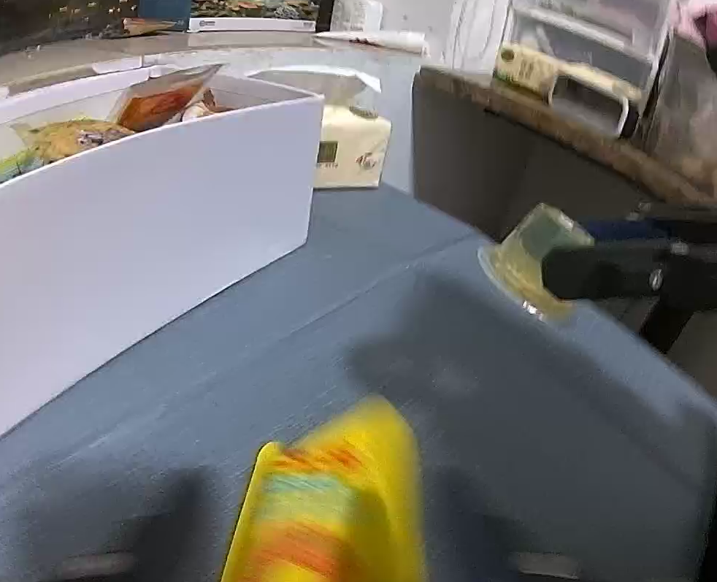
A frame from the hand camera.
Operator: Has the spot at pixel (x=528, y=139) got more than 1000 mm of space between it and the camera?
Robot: yes
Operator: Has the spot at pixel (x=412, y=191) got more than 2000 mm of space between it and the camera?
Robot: no
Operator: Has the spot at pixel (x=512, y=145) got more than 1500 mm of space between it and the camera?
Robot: no
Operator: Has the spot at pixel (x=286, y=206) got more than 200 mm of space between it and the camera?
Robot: yes
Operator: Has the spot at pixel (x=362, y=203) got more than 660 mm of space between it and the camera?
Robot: no
